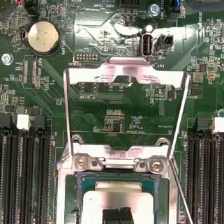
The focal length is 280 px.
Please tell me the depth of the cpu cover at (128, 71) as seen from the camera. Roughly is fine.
I'd estimate 133 millimetres.

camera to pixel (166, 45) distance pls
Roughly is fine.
Maybe 175 millimetres.

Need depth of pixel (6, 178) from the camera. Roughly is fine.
Depth: 172 millimetres.

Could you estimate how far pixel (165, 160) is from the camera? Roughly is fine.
It's about 173 millimetres away.

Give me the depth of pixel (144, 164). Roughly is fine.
It's roughly 172 millimetres from the lens.

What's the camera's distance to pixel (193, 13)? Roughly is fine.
That's 182 millimetres.

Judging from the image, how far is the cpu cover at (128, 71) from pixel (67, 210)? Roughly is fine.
98 millimetres

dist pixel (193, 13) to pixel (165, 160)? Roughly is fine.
Roughly 98 millimetres.

